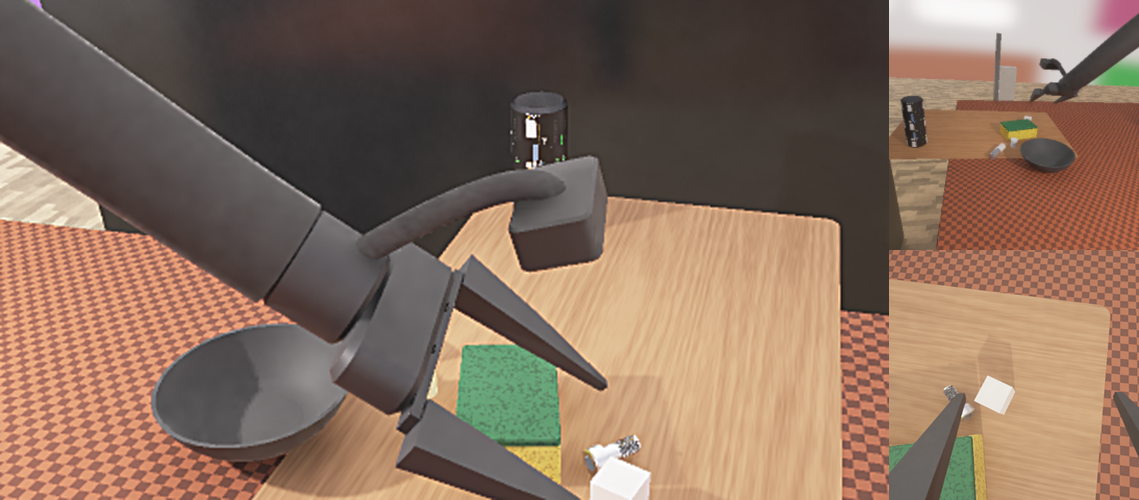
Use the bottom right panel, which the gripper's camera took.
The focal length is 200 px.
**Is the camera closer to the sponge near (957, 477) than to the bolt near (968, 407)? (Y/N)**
Y

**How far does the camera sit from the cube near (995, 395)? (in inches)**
7.3 inches

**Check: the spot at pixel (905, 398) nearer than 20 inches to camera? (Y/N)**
Y

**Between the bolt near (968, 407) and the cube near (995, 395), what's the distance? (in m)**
0.032 metres

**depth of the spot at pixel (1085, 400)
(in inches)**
7.9 inches

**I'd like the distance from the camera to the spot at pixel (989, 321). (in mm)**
236 millimetres

